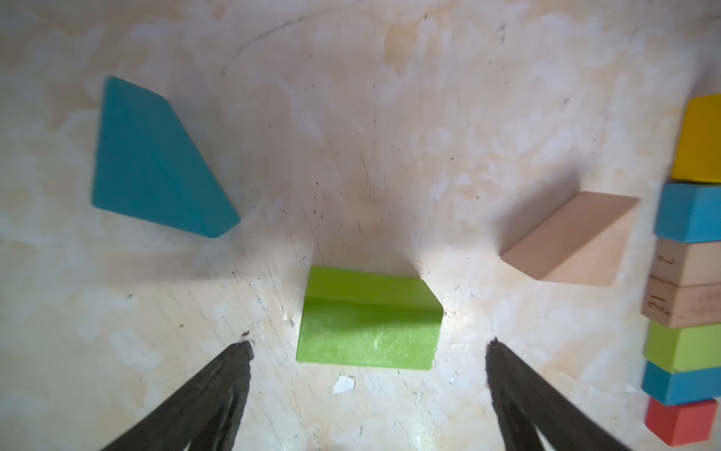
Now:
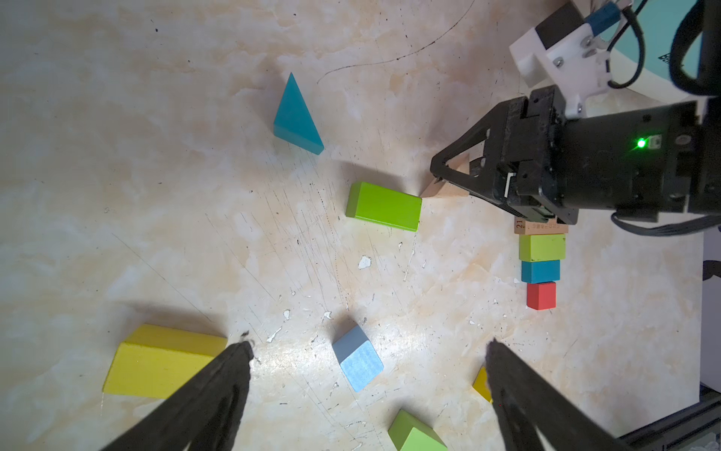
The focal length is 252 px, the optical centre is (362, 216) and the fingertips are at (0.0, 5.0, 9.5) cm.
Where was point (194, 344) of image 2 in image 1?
out of view
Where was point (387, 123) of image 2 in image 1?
[380, 137]
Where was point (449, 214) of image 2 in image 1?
[508, 293]
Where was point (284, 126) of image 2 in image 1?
[111, 207]
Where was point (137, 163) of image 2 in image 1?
out of view
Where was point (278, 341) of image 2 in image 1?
out of view
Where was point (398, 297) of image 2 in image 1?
[404, 428]
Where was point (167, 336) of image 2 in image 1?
out of view
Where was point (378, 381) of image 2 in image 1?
out of view
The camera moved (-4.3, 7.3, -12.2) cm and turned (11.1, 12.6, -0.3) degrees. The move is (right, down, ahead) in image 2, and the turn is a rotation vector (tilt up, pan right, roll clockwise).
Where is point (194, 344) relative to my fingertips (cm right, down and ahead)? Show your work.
Match in image 1: out of view, so can't triangulate
Depth: about 17.7 cm
Right of the camera: about -11.8 cm
Down from the camera: about 8.5 cm
From the fingertips = (right, down, depth) - fingertips = (-11.8, 8.5, 17.7) - (0.0, 5.0, 9.5) = (-11.8, 3.5, 8.2) cm
Between the fingers? no
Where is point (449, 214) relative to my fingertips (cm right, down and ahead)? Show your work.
Match in image 1: (508, 293)
Lens distortion: small
With the camera's turn undone = (508, 293) rotated by (-11.1, -12.6, 0.3) degrees = (449, 340)
Shift in y = 340 - 214 = 126 px
Pixels from centre = 340 - 216 = 124 px
Depth = (focal length * move down - pixels from centre * move ahead) / shift = (252 * 7.3 - 124 * (-12.2)) / 126 = (1839.6 - (-1512.8)) / 126 = 3352.4 / 126 = 26.6 cm
Right of the camera = (x - centre x) * depth / focal length = (449 - 362) * 26.6 / 252 = 9.2 cm
Down from the camera = (y - centre y) * depth / focal length = (214 - 216) * 26.6 / 252 = -0.2 cm
From the fingertips = (right, down, depth) - fingertips = (9.2, -0.2, 26.6) - (0.0, 5.0, 9.5) = (9.2, -5.2, 17.1) cm
Between the fingers? no
